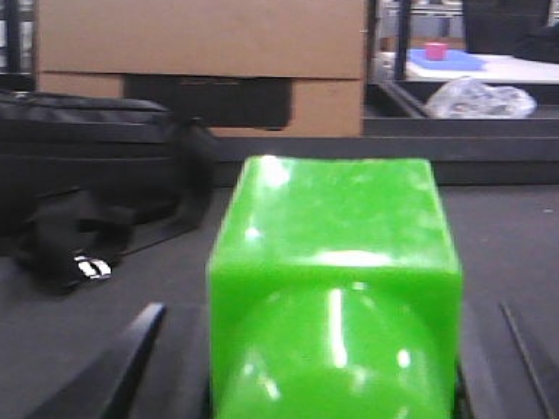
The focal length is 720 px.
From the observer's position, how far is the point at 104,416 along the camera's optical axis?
85 millimetres

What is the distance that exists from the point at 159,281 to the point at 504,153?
57.3 centimetres

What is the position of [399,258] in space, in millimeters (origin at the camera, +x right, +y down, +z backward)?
(15, 6, -90)

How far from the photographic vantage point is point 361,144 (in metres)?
1.031

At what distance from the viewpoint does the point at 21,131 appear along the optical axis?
835 millimetres

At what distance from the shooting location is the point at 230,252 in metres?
0.093

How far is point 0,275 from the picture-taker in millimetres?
776

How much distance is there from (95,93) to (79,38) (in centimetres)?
7.6

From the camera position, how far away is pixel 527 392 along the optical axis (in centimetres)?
9.1

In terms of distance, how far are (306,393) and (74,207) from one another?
2.330 feet

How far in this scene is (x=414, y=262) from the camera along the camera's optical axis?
0.090m

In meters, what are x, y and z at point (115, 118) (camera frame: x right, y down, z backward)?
(-0.197, -0.110, -0.874)

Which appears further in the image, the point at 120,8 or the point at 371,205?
the point at 120,8

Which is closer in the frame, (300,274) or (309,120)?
(300,274)

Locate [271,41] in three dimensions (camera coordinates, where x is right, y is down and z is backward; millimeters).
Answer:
(-12, -235, -990)

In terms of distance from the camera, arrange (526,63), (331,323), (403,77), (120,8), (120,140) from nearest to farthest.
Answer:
(331,323), (120,140), (120,8), (403,77), (526,63)

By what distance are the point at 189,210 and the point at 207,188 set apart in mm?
39

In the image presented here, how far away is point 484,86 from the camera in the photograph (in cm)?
181.9

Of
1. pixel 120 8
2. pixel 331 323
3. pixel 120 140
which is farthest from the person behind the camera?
pixel 120 8

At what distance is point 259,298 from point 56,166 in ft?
2.614

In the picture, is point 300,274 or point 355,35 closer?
point 300,274

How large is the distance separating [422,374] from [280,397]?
0.054 feet

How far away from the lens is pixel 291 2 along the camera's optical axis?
3.211ft
